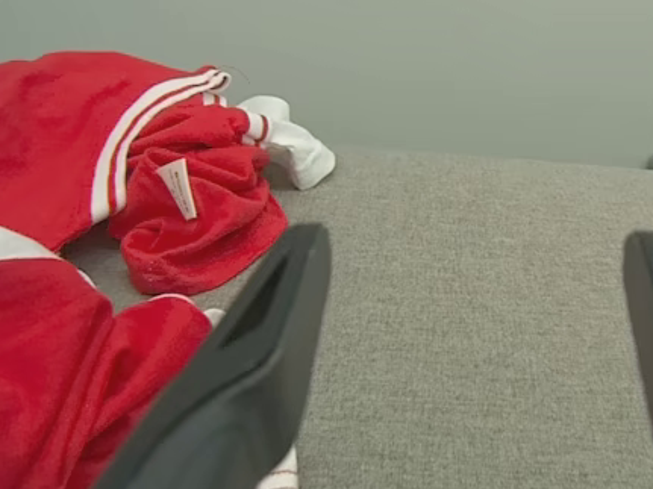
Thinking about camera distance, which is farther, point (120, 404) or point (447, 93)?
point (447, 93)

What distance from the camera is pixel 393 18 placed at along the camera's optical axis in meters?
0.79

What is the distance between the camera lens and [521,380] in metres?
0.29

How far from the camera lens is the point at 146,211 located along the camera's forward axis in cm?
34.8

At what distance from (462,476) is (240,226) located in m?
0.17

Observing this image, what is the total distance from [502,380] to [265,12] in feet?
1.98

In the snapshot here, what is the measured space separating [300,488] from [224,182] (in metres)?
0.16

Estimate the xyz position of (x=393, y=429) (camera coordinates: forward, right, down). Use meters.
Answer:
(0.267, 0.025, 0.068)

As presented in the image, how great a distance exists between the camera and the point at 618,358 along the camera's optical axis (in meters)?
0.30

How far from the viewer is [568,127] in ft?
2.74

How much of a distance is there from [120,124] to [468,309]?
203mm

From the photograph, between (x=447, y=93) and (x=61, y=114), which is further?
(x=447, y=93)

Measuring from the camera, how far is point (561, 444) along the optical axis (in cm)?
25.9

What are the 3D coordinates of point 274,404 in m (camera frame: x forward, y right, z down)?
(0.090, -0.006, 0.019)

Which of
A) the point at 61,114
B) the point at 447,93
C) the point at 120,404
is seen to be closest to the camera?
the point at 120,404

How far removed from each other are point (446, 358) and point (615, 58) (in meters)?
0.62

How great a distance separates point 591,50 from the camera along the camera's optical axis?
31.00 inches

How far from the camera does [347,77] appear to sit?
2.727 feet

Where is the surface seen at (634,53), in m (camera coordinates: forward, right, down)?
(0.783, 0.341, -0.214)

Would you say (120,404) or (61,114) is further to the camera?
(61,114)

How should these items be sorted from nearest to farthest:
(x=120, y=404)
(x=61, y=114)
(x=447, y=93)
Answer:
(x=120, y=404) < (x=61, y=114) < (x=447, y=93)

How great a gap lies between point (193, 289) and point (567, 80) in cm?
61.1

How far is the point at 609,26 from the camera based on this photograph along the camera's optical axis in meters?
0.77
